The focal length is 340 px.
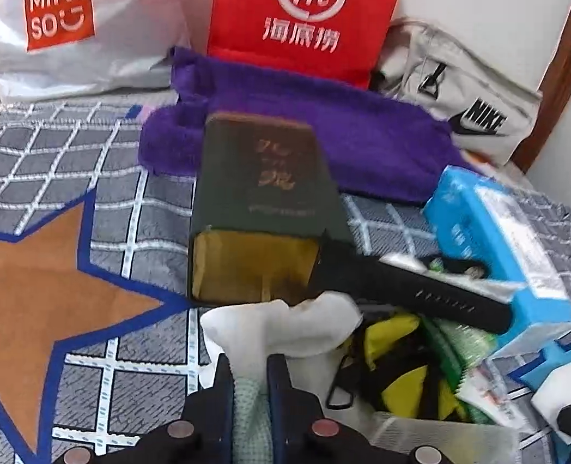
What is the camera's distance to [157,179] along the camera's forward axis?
243 millimetres

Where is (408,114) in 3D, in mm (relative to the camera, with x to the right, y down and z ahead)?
(179, -173, 441)

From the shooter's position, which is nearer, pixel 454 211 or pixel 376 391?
pixel 376 391

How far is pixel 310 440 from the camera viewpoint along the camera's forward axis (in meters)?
0.070

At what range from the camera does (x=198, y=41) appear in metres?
0.396

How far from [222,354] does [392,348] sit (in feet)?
0.289

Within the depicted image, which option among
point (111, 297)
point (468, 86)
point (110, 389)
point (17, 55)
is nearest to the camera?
point (110, 389)

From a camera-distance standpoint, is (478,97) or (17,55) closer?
(17,55)

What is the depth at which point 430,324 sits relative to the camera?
0.552 ft

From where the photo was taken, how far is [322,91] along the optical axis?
1.382 feet

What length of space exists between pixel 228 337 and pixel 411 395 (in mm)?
95

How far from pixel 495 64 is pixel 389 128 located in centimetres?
26.2

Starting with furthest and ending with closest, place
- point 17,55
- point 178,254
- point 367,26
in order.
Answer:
point 367,26 > point 17,55 > point 178,254

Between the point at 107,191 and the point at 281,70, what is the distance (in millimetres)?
286

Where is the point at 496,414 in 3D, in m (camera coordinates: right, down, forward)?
(0.121, 0.093, 0.137)

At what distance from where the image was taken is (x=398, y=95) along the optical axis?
467 millimetres

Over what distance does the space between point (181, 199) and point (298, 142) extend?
0.094 metres

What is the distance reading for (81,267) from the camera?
0.174 m

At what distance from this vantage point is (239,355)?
4.31 inches

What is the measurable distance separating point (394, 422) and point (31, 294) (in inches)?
7.88

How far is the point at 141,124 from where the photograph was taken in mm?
301

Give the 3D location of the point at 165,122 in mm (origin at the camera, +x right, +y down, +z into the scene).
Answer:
(-89, -86, 236)

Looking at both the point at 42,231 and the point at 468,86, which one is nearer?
the point at 42,231
